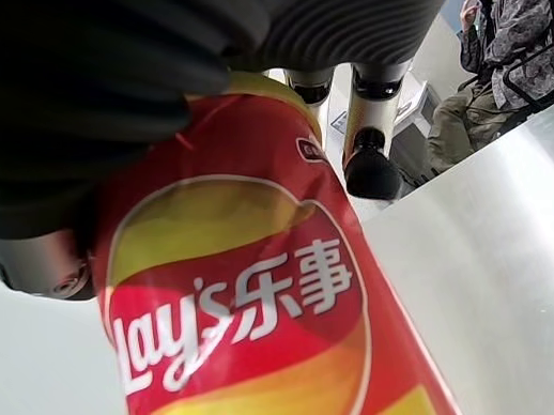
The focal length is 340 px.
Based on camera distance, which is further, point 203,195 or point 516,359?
point 516,359

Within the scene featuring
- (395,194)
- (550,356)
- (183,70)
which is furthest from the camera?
(550,356)

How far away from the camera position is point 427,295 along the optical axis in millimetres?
335

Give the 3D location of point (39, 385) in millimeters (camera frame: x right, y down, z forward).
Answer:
(-421, 315, 592)

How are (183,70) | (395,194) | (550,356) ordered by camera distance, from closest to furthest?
(183,70)
(395,194)
(550,356)

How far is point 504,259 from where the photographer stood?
29.8 centimetres

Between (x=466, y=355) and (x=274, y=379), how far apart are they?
24.3 cm

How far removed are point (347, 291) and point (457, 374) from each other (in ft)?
0.750

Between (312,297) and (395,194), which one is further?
(395,194)

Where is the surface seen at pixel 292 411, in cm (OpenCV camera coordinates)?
(0.3, 3.7, 6.1)

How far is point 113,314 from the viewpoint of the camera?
71 millimetres

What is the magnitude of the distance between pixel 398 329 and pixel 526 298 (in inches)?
9.52

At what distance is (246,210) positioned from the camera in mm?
71

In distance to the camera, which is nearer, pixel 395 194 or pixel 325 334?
pixel 325 334

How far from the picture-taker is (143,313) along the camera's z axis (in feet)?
0.222

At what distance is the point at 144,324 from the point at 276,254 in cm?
3.0

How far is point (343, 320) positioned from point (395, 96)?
84mm

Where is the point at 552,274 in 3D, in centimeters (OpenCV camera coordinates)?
(20.4, 5.0, 24.8)

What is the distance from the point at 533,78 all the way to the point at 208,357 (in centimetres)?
165.5

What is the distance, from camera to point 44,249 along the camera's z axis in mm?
77

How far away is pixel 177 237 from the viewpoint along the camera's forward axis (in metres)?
0.069

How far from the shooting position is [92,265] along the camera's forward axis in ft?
0.265

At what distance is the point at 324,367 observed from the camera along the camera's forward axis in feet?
0.208
